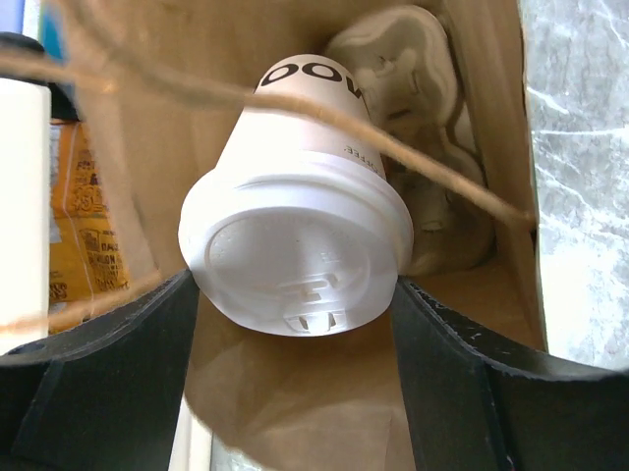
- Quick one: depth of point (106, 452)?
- It's about 8.0 centimeters away.
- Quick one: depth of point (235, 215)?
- It's about 12.1 centimeters away.
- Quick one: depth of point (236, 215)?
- It's about 12.1 centimeters away.
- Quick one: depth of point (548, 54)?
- It's about 32.1 centimeters away.
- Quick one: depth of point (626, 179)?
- It's about 30.9 centimeters away.
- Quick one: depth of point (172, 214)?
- It's about 15.9 centimeters away.
